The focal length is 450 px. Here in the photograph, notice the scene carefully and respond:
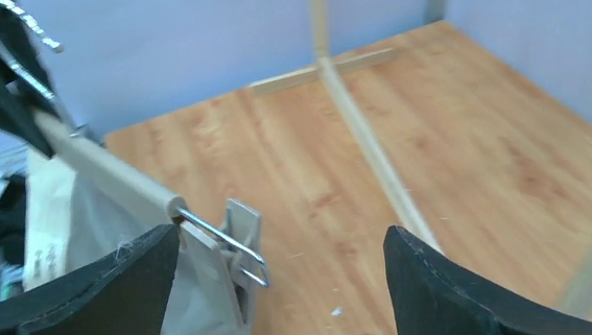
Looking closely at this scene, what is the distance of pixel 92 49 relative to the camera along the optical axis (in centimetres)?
73.6

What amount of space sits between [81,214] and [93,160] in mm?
87

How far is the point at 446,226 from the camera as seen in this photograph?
57.6 cm

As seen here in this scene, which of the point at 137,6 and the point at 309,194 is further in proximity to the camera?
the point at 137,6

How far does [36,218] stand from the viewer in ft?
1.010

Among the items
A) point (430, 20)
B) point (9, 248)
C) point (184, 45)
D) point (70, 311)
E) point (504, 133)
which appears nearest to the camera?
point (70, 311)

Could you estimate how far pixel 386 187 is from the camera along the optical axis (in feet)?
2.028

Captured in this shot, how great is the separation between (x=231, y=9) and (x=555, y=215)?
0.595 m

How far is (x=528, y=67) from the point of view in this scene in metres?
0.752

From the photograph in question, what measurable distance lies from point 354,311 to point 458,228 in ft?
0.582

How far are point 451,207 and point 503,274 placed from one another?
0.112m

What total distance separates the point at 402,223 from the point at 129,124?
54.5 centimetres

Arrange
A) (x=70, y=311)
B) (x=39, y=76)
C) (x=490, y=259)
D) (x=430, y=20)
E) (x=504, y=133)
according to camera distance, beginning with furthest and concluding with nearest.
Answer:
1. (x=430, y=20)
2. (x=504, y=133)
3. (x=490, y=259)
4. (x=39, y=76)
5. (x=70, y=311)

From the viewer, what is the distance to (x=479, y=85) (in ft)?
2.503

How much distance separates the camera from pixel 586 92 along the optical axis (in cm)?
66.2

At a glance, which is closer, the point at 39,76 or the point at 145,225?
the point at 145,225

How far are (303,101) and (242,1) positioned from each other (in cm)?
20.1

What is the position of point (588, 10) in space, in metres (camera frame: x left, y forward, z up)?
(-0.402, 0.613, 0.215)

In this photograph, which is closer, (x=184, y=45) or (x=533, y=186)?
(x=533, y=186)

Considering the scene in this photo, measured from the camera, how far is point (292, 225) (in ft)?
1.996

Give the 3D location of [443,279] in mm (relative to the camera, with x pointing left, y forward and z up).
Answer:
(-32, 96, -24)

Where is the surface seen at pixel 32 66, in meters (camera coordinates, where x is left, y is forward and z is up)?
(0.161, 0.275, 0.062)

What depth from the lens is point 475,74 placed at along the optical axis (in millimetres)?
785
